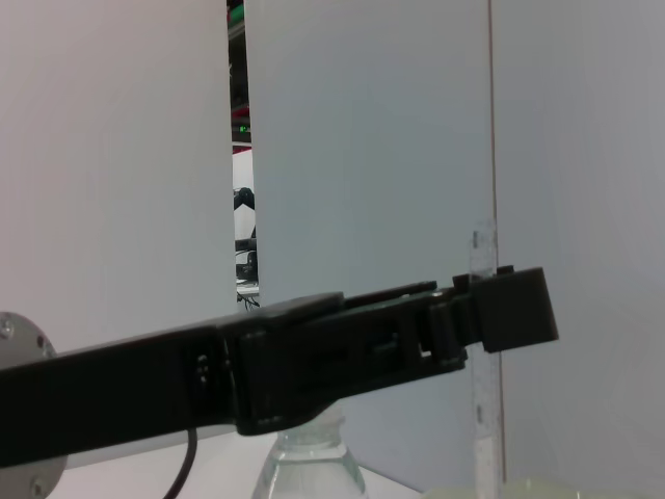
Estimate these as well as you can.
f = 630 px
In this image, pixel column 198, row 44 is behind pixel column 25, row 109 by roughly 0.113 m.
In this image, pixel column 158, row 200 is behind pixel column 588, row 233 by roughly 0.305 m.
In this image, pixel column 88, row 80 is behind pixel column 586, row 232 by roughly 0.251 m.
